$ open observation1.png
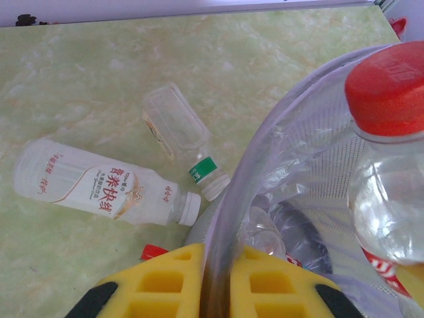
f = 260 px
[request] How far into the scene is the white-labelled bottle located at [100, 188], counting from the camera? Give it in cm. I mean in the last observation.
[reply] 27.5 centimeters
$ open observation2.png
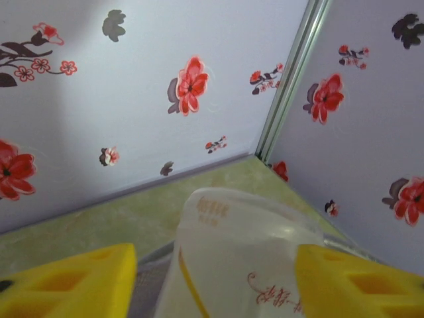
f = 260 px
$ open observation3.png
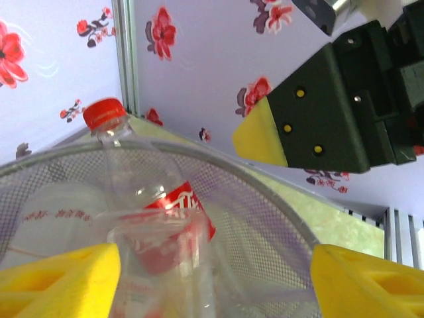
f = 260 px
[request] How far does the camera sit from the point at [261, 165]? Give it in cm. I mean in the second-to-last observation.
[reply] 72.0 centimeters
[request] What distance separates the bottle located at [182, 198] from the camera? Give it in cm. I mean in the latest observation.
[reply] 18.7 centimeters
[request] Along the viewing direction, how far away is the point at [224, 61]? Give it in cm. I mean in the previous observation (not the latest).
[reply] 51.7 centimeters
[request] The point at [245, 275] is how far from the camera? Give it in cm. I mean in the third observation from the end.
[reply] 6.7 centimeters
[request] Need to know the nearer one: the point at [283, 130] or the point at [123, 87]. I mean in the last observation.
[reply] The point at [283, 130]
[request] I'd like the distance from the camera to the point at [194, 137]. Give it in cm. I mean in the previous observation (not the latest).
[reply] 59.8 centimeters
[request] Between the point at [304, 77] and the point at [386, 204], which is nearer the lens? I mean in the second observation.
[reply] The point at [386, 204]
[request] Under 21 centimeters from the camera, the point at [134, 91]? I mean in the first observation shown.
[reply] No
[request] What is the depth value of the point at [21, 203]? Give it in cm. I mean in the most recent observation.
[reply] 18.7 centimeters
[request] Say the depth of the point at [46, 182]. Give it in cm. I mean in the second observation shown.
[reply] 44.7 centimeters
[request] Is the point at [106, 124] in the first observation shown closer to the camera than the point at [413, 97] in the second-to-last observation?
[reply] Yes
